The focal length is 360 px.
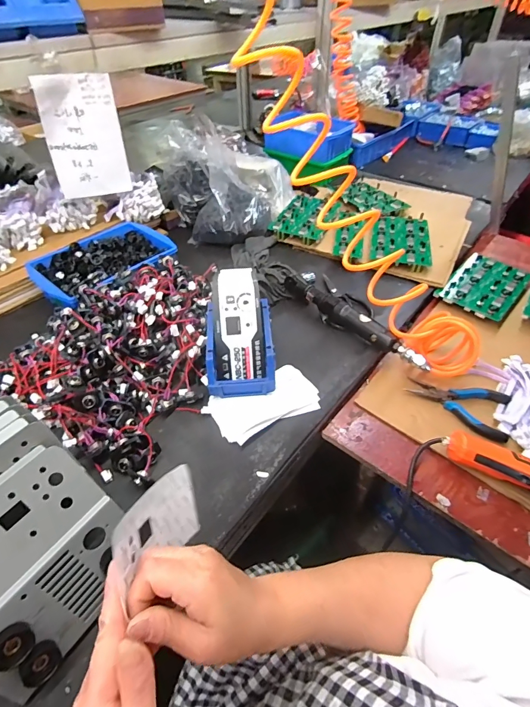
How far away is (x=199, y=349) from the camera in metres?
0.558

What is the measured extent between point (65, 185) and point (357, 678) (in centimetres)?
90.3

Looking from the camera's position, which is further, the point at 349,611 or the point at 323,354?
the point at 323,354

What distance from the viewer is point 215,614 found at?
0.237 meters

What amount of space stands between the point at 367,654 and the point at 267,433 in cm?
27.0

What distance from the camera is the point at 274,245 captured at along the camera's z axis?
0.886 metres

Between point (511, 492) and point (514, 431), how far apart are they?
99 millimetres

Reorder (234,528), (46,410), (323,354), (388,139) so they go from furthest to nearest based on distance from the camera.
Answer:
(388,139) → (323,354) → (46,410) → (234,528)

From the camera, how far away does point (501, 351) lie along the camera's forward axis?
67.4cm

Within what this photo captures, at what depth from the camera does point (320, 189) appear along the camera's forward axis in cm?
111.0

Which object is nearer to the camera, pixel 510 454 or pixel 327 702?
pixel 327 702

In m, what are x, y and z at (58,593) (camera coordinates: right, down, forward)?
(-0.192, 0.222, 0.336)

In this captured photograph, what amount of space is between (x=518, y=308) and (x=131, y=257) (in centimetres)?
79.2

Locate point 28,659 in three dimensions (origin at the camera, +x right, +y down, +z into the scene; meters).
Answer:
(-0.207, 0.268, 0.317)

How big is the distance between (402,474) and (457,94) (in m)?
2.042

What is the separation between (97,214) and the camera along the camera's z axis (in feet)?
2.817

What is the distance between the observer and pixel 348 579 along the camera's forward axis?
1.029 ft

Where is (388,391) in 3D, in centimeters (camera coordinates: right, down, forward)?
(20.1, 6.3, 59.0)

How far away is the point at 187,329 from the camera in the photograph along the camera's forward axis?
1.893 ft

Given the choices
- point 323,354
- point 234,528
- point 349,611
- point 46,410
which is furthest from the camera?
point 323,354

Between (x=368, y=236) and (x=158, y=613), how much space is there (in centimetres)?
83.0

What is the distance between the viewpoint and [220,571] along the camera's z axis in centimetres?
25.9

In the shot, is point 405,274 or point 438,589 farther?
point 405,274
